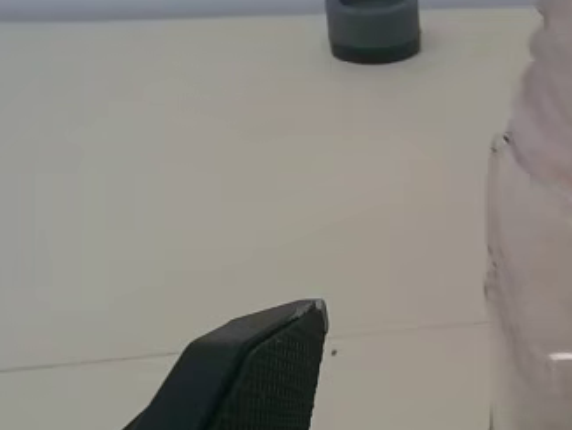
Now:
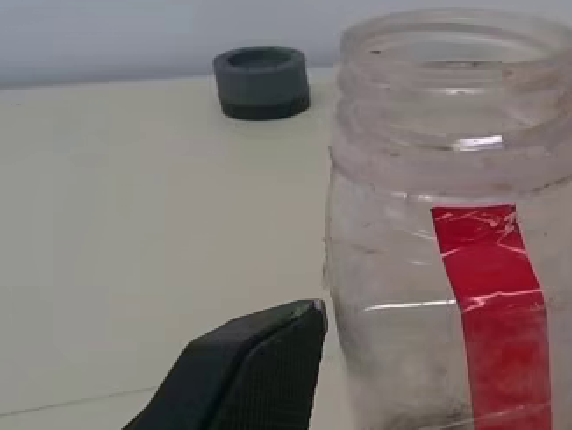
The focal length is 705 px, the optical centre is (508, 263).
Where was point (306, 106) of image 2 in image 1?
[415, 51]
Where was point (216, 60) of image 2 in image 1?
out of view
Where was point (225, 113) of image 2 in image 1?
[334, 56]
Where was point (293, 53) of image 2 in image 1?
out of view
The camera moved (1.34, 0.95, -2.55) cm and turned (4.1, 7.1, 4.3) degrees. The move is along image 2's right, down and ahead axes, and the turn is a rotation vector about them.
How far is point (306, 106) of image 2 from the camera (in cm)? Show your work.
In image 1: (415, 51)
Lens distortion: small
Without the rotation = (415, 51) rotated by (-4.1, -7.1, -4.3) degrees = (313, 111)
Shift in x = 313 - 306 = 7 px, too small to triangulate
Depth by eye: about 51.8 cm
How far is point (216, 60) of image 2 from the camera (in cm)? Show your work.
In image 1: out of view, so can't triangulate
Depth by eye: about 51.0 cm
